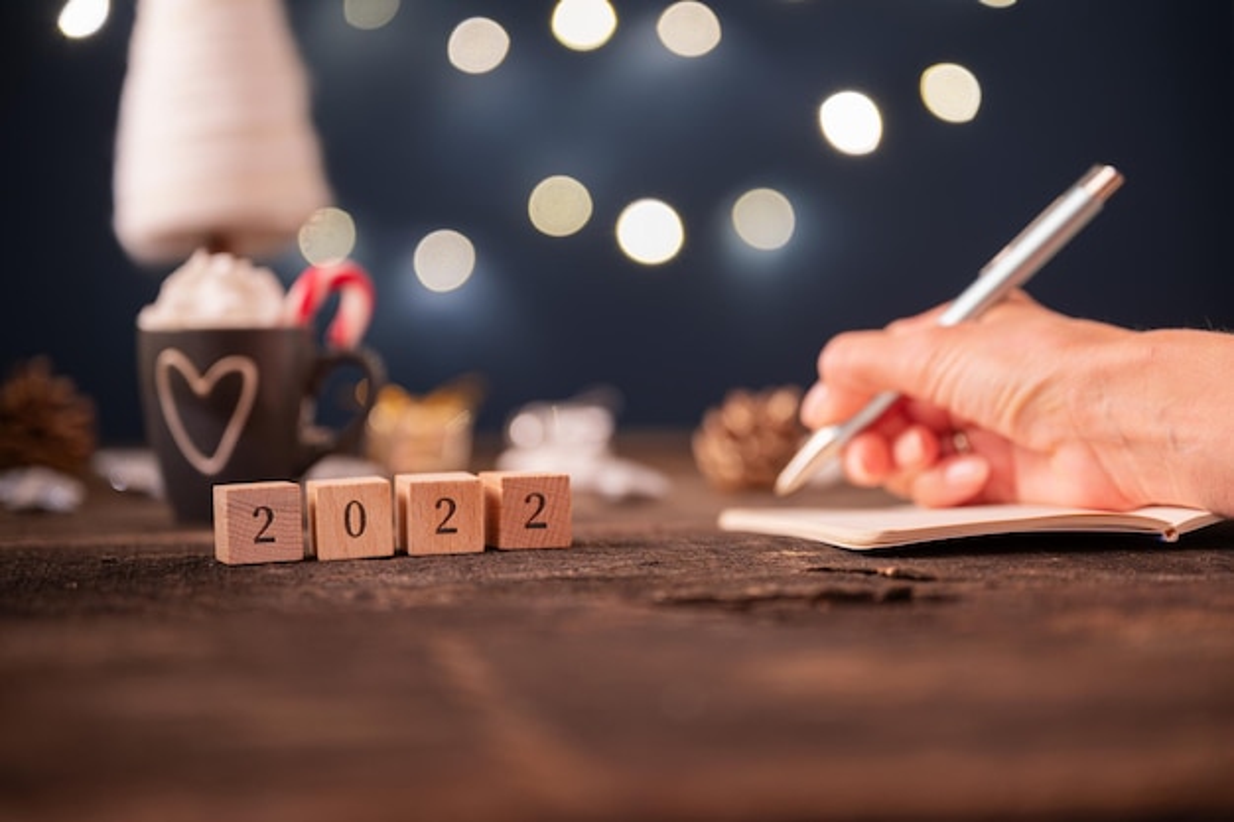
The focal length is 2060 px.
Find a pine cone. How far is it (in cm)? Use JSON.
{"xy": [750, 438], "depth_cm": 78.5}
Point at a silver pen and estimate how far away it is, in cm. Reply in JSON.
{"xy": [972, 308], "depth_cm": 63.5}
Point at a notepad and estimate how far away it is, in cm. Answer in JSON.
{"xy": [953, 521], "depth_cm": 55.9}
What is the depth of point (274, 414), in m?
0.616
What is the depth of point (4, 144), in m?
0.995
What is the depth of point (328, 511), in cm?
54.4
